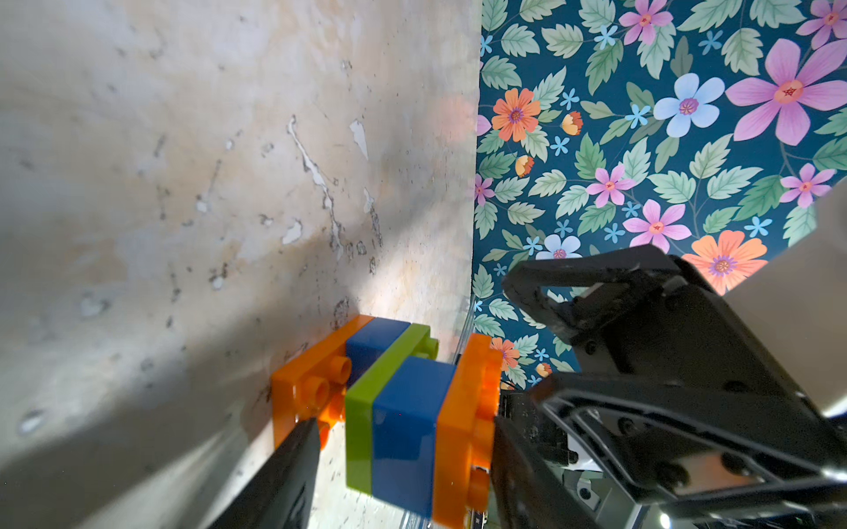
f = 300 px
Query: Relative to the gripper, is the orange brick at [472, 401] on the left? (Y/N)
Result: N.
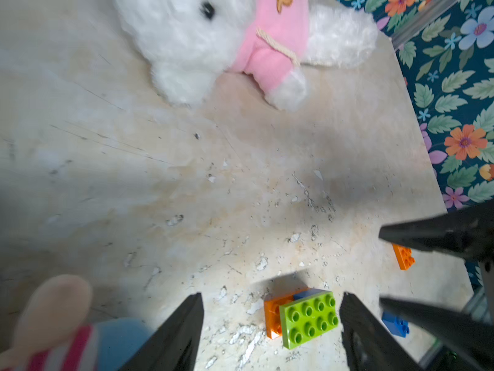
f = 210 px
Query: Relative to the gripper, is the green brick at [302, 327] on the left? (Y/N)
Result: N.
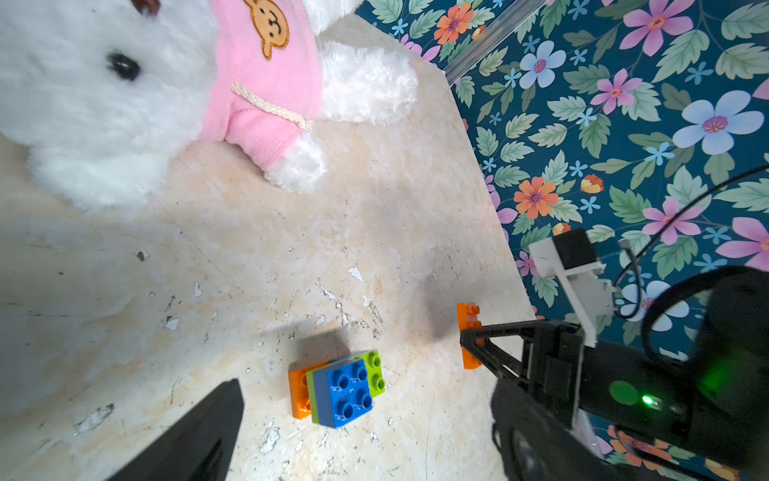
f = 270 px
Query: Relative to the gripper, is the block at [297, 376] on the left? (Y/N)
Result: Y.
